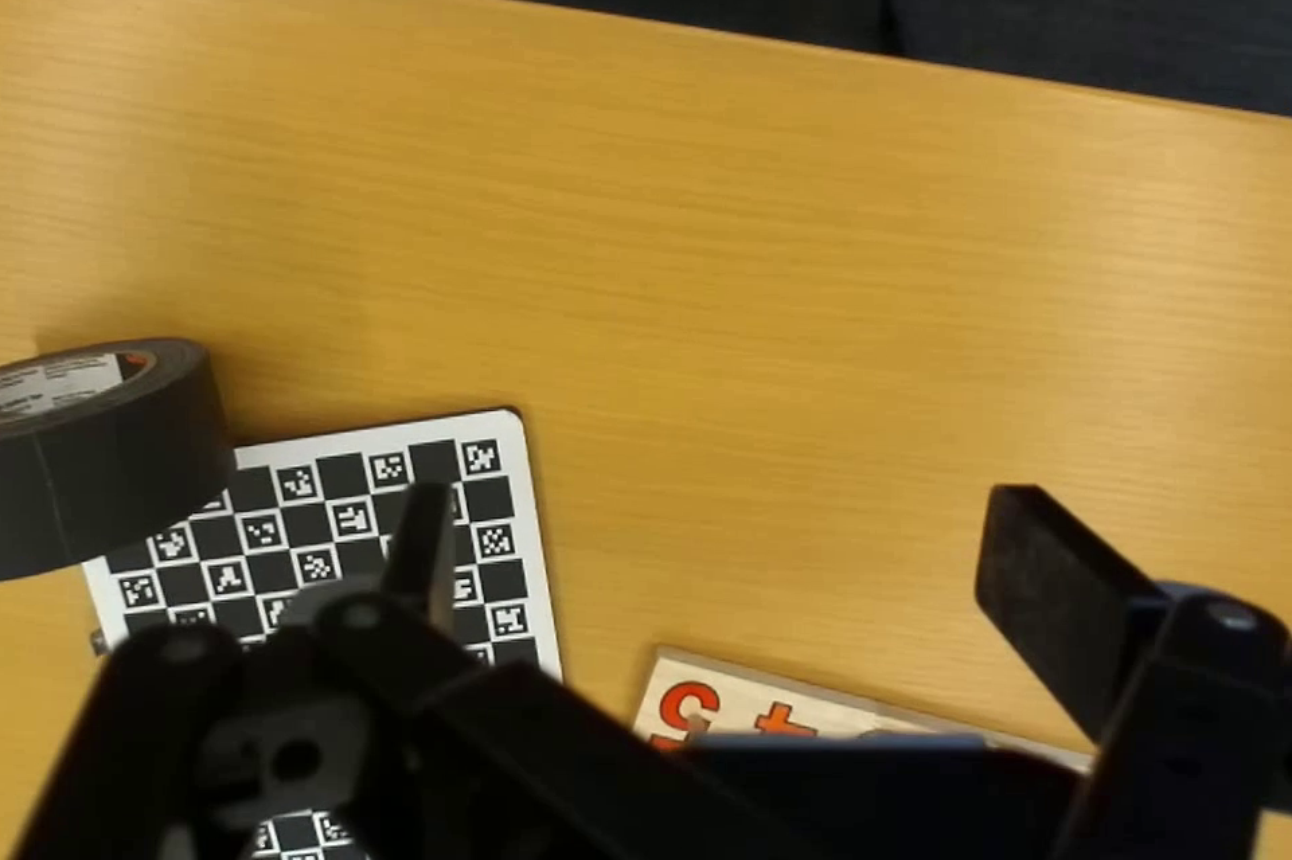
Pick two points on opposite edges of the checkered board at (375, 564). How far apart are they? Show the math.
Real size ≈ 20.1 cm
Endpoints: (95, 605), (540, 541)
Apparent size = √((540 − 95)² + (605 − 541)²) = 450 px
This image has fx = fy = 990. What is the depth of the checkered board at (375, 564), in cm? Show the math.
Distance from the camera = focal length × real size ÷ apparent size = 990 × 20.1 ÷ 450 = 44.2 cm
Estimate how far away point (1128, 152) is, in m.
0.373
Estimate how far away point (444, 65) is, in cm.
37.8
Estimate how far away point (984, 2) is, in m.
1.166
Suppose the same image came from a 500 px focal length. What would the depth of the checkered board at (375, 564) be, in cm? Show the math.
Distance from the camera = focal length × real size ÷ apparent size = 500 × 20.1 ÷ 450 = 22.3 cm
